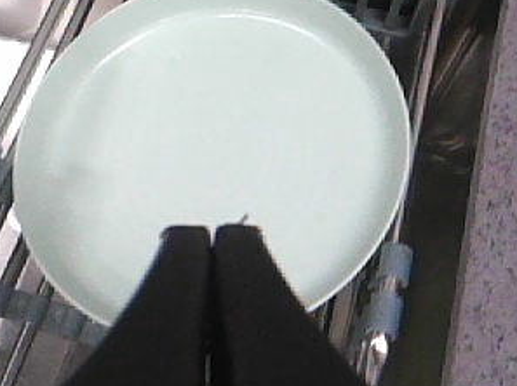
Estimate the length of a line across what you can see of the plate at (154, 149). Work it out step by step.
True size ≈ 17.1 cm
Opposite edges: (16, 159), (407, 132)
Size in pixels = √((407 - 16)² + (159 - 132)²) = 392 px
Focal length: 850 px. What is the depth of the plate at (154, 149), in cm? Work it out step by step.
Distance = focal length × true size / size in pixels = 850 × 17.1 / 392 = 37.1 cm
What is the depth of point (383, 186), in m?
0.358
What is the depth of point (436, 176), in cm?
36.3
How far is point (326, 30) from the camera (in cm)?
40.6
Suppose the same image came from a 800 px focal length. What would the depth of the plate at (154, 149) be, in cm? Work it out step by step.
Distance = focal length × true size / size in pixels = 800 × 17.1 / 392 = 34.9 cm
